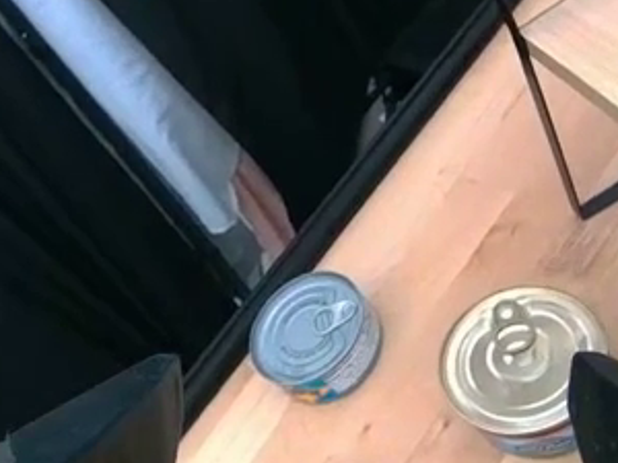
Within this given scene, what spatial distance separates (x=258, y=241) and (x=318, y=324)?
1161mm

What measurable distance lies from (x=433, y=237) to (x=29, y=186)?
98.4cm

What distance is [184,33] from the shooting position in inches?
50.61

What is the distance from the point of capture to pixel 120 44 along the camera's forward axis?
1188 mm

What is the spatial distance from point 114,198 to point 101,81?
0.267 meters

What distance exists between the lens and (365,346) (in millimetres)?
430

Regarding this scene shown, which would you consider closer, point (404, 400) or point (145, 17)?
point (404, 400)

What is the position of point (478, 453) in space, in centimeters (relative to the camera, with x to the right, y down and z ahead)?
(9.5, 12.5, 36.8)

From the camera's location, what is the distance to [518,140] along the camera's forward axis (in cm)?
50.0

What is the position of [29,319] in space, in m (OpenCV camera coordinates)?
(-0.562, 0.179, 1.327)

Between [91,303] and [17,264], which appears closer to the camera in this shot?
[17,264]

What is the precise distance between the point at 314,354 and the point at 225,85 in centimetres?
104.5

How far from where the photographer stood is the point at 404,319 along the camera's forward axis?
45.1 centimetres

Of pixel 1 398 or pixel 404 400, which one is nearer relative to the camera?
pixel 404 400

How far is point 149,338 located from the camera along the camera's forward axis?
1.559 metres

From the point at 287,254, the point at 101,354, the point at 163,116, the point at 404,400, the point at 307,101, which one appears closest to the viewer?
the point at 404,400

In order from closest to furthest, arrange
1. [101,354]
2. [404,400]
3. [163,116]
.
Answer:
1. [404,400]
2. [163,116]
3. [101,354]

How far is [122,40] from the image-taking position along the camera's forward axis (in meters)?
1.187

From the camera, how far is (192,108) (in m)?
1.309

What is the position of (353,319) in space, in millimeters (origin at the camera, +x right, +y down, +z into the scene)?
(29, 58, 434)

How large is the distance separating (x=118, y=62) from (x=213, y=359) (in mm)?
857

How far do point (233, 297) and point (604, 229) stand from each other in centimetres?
135.2

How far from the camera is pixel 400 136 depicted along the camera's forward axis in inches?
21.93
